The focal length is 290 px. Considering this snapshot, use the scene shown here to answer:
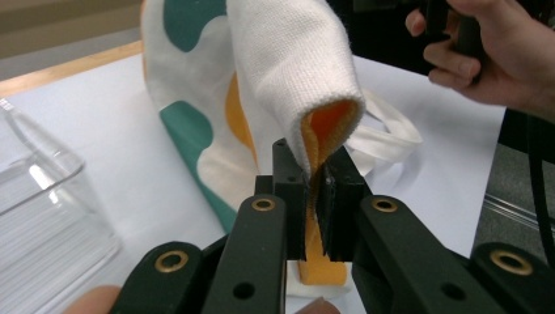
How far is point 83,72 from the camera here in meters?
0.40

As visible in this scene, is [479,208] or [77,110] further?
[77,110]

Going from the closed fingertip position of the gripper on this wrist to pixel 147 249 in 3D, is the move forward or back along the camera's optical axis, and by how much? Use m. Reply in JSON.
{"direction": "forward", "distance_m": 0.097}

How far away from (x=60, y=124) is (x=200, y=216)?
21.0 cm

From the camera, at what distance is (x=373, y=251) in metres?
0.07

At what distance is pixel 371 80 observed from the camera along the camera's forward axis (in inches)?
16.48

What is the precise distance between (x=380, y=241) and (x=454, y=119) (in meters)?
0.35

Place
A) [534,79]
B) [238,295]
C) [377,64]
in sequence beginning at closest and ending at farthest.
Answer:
[238,295], [534,79], [377,64]

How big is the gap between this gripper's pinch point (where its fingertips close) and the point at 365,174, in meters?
0.17

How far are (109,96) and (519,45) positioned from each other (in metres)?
0.43

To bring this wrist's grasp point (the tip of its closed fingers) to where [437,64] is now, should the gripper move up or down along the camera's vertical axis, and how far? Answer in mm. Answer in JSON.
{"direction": "up", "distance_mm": 98}

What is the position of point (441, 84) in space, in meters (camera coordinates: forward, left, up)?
(0.297, -0.173, 0.077)

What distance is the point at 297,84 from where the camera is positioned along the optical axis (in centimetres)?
8.0

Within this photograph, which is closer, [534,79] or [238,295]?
[238,295]

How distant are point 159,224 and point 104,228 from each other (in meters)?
0.04

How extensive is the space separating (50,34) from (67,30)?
0.239 ft

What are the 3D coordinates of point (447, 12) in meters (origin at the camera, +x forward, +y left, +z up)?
(0.270, -0.163, 0.139)

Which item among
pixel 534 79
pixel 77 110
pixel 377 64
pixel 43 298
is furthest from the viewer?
pixel 377 64

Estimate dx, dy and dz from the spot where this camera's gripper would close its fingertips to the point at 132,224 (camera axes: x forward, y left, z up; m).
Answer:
(0.112, 0.124, -0.051)

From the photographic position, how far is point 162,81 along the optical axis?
278 millimetres

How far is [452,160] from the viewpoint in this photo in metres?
0.29

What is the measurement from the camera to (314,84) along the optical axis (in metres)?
0.08

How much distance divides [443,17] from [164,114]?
0.942ft

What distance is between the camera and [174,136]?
0.28 meters

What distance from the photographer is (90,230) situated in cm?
21.7

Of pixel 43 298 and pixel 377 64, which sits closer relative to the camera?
pixel 43 298

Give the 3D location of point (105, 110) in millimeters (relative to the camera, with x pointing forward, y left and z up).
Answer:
(334, 203, 55)
